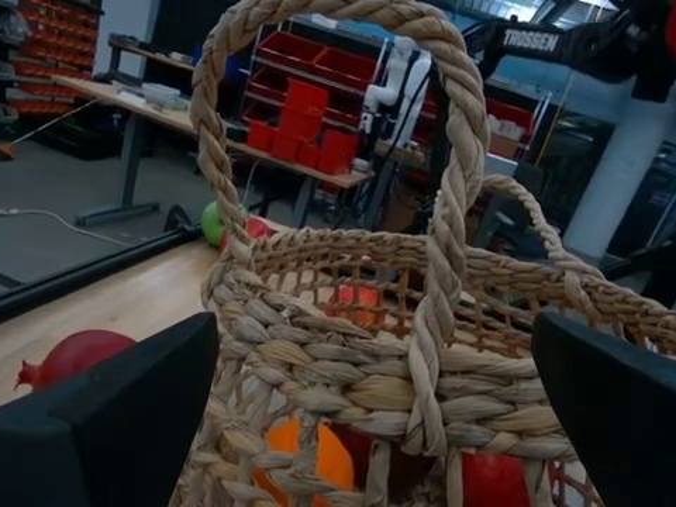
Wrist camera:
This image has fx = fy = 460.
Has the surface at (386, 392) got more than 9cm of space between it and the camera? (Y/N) Y.
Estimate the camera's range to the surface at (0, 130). 394cm.
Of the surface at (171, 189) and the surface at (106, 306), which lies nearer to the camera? The surface at (106, 306).
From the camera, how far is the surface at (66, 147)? 405cm.
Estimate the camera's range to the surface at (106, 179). 385cm.
